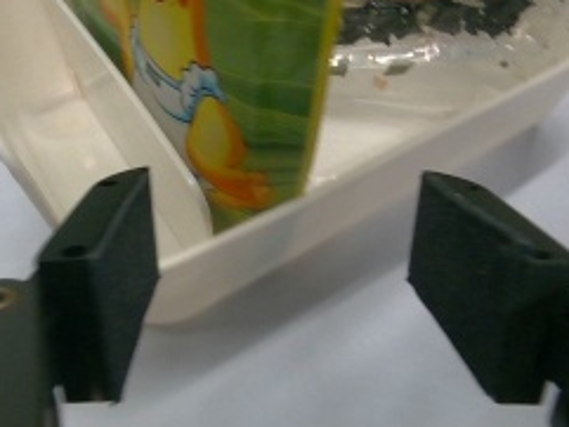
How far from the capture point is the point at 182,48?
4.82 inches

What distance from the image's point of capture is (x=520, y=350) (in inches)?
3.32

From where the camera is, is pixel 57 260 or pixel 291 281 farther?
pixel 291 281

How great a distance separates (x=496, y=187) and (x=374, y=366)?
9.8cm

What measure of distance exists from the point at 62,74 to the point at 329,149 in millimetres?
119

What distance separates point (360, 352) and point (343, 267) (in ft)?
0.107

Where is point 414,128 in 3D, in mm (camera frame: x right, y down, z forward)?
(57, -38, 231)

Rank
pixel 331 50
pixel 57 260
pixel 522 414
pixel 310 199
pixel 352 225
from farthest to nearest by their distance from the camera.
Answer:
pixel 352 225, pixel 522 414, pixel 310 199, pixel 331 50, pixel 57 260

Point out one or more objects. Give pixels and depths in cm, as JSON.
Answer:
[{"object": "tray", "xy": [374, 187], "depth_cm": 17.0}]

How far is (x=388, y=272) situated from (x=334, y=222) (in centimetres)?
3.2

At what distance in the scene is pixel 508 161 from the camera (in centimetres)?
22.8

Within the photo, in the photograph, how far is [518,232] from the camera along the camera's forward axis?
8.5 centimetres

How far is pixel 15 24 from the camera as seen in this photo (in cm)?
19.0

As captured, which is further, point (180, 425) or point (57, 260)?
point (180, 425)

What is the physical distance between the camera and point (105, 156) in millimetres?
205

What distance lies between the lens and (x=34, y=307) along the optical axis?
0.067 m

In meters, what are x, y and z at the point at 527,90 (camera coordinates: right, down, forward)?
(0.083, -0.042, 0.181)

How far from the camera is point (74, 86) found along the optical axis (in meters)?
0.217
